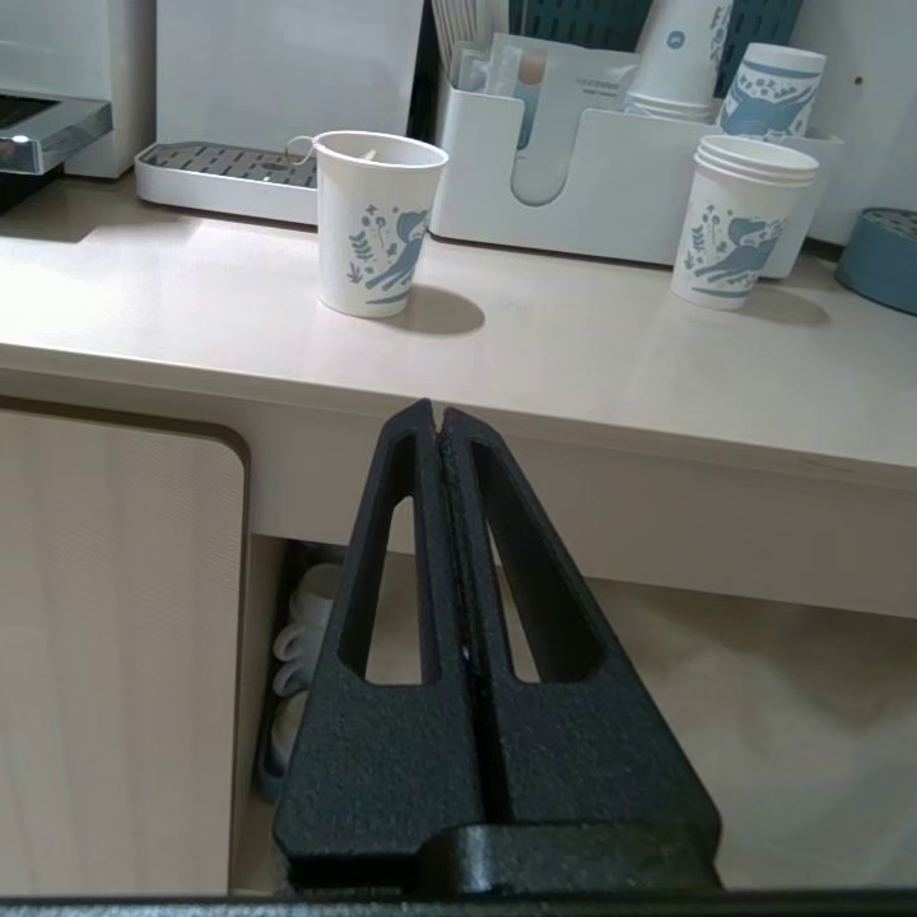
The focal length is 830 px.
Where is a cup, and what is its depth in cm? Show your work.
Location: (753, 173)
Edges: (719, 308), (761, 141)
Size in the image = √((761 − 719)² + (308 − 141)²) = 172 px
Physical size ≈ 11.3 cm
Depth = focal length × physical size / size in the image = 830 × 11.3 / 172 = 54.5 cm
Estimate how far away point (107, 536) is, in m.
0.461
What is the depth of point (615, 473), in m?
0.431
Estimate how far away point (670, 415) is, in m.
0.430
